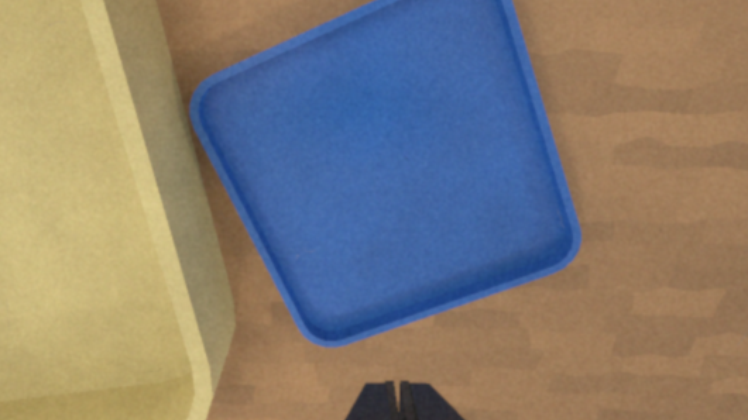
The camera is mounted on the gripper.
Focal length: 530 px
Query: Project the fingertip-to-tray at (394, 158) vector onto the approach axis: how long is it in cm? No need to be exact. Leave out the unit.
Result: 11
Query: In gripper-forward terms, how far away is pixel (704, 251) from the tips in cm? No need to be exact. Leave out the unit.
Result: 11
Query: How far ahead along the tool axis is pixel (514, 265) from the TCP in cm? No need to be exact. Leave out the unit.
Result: 11
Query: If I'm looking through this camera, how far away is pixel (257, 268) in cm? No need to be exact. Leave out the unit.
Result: 22
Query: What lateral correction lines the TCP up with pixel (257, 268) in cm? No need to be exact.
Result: left 4
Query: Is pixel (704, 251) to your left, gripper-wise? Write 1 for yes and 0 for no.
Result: 0
